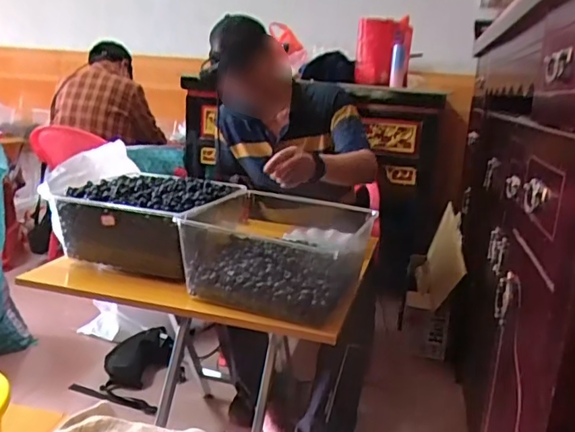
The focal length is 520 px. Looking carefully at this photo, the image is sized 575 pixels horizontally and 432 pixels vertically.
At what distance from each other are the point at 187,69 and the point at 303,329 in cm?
214.0

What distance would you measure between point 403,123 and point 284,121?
56.2 cm

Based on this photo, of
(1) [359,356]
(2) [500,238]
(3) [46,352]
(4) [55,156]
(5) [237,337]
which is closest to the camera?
(2) [500,238]

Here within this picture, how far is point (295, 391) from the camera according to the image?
149.4cm

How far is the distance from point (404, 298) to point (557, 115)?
1.116 meters

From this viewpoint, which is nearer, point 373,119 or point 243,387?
point 243,387

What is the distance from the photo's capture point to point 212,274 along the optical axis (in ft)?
2.923

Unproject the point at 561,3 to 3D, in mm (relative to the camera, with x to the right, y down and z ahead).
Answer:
(431, -334, 793)

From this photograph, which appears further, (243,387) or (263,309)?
(243,387)

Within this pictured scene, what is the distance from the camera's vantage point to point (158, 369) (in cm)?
158.5

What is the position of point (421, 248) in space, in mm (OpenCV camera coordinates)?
(555, 135, 2112)

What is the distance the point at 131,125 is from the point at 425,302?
1.398 m

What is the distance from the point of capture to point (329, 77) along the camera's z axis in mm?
2026

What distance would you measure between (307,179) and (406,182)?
803 millimetres

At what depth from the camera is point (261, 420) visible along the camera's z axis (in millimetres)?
1515

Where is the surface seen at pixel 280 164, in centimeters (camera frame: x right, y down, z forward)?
(-1.5, -11.8, 118.1)

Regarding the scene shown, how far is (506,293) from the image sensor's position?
0.836 metres

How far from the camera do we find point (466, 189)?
68.60 inches

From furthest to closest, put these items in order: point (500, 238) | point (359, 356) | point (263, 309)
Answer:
point (359, 356) > point (500, 238) > point (263, 309)

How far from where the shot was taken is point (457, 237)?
5.929 ft

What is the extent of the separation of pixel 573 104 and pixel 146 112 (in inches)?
71.97

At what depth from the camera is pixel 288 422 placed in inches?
59.42

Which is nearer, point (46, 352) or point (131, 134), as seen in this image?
point (46, 352)
